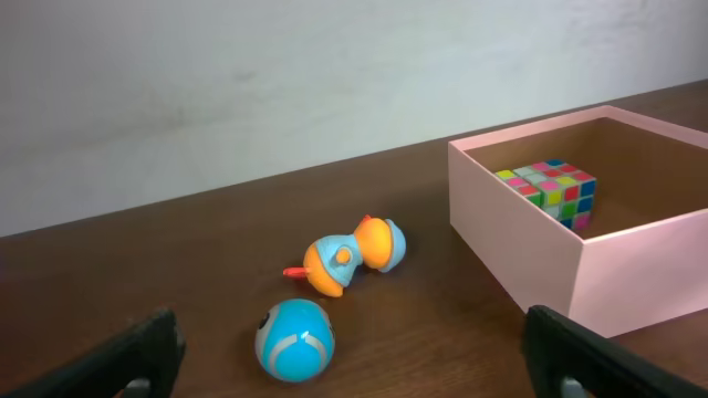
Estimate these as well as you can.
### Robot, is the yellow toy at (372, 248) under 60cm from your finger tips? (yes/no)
Yes.

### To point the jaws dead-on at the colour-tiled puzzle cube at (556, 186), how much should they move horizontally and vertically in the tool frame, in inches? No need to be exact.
Right 8in / down 3in.

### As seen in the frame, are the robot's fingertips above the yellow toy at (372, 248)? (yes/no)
No.

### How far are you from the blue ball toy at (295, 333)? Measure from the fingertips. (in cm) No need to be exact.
17cm.

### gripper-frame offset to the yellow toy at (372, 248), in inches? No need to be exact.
Right 1in / down 5in / forward 9in.

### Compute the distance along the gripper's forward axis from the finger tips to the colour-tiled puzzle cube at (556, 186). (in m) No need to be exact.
0.25m.

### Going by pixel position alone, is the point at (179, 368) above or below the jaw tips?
Below.

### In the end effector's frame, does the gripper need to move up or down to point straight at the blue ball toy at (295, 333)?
Down.

